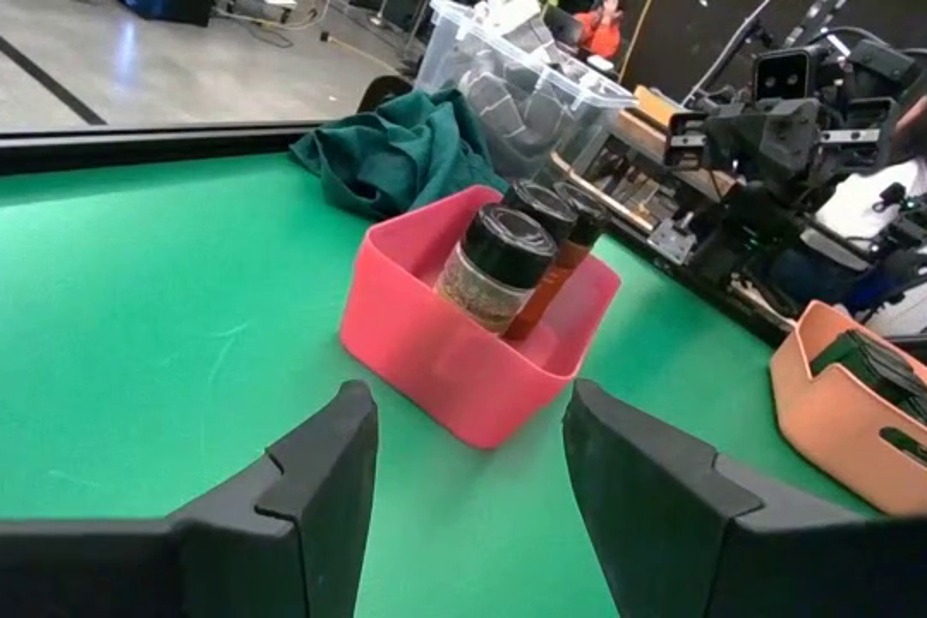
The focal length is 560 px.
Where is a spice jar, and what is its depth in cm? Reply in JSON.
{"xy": [502, 258], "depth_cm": 27.8}
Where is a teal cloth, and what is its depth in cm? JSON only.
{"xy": [395, 157], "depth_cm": 49.9}
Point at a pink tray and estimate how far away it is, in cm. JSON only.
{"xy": [478, 380], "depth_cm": 29.7}
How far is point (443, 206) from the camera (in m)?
0.395
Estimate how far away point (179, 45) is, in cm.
264.3
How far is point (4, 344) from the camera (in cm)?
26.3
